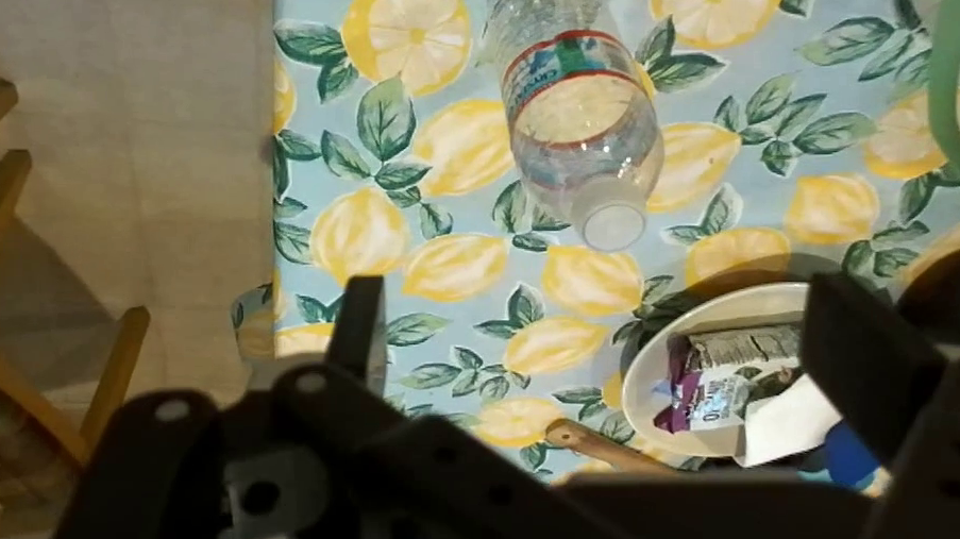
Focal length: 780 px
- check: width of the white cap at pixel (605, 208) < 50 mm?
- Yep.
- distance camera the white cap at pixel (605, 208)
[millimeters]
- 291 mm.
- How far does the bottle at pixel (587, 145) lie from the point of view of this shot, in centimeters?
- 30.5 cm.
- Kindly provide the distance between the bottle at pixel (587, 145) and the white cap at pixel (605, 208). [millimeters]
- 29 mm.
